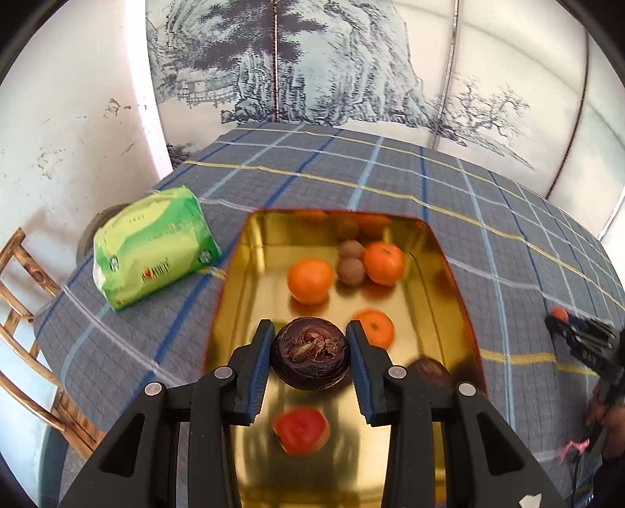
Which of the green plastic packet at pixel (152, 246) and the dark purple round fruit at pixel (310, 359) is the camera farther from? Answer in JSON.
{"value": "green plastic packet"}
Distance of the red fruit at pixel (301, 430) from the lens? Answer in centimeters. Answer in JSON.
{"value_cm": 11.8}
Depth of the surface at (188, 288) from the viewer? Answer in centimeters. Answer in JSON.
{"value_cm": 21.0}
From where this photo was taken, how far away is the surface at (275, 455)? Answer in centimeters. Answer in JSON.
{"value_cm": 12.6}
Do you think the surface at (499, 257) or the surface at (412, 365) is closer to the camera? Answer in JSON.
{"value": "surface at (412, 365)"}
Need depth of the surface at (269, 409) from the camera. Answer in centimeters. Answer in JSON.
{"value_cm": 14.8}
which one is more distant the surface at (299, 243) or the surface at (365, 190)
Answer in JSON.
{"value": "surface at (365, 190)"}
